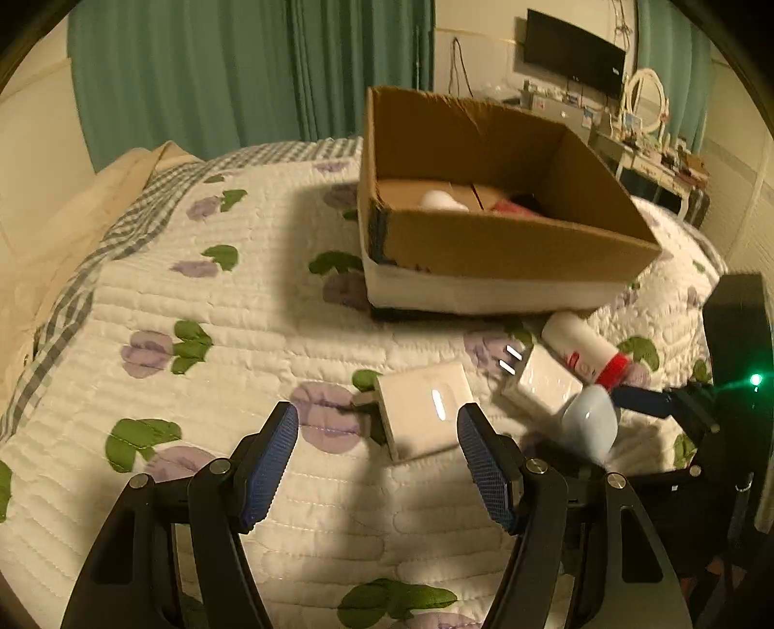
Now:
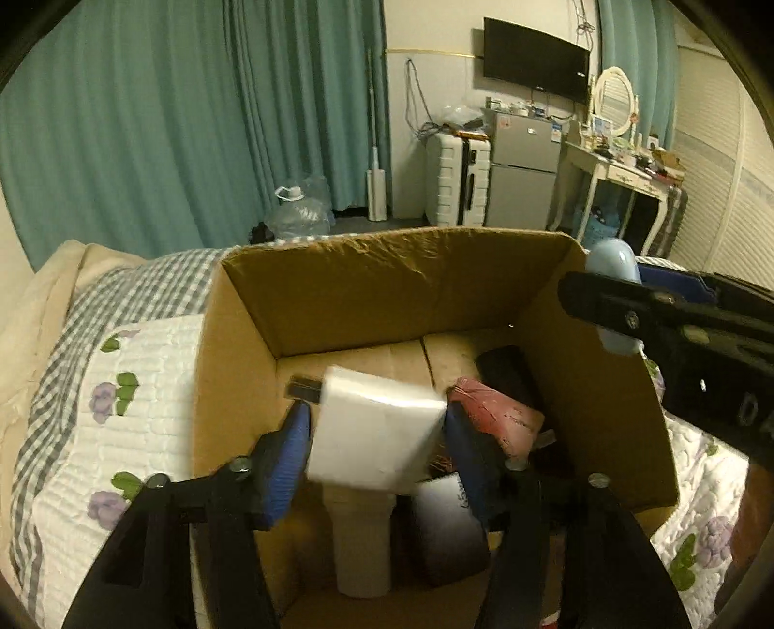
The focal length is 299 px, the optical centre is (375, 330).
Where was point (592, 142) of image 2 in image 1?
[621, 133]
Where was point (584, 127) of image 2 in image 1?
[614, 119]
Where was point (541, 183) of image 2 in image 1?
hidden
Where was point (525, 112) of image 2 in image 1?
[560, 98]
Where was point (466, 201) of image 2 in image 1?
hidden
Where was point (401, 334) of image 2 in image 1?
[459, 174]
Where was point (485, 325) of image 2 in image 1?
[514, 185]
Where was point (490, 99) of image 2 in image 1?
[528, 83]
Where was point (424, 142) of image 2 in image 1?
hidden
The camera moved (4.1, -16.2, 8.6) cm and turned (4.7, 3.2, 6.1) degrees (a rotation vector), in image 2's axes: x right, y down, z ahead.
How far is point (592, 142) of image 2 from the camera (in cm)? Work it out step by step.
In image 1: (621, 133)
Lens distortion: too large to triangulate
Depth ≈ 114.9 cm
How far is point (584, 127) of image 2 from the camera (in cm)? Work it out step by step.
In image 1: (614, 119)
Lens distortion: too large to triangulate
Depth ≈ 115.2 cm
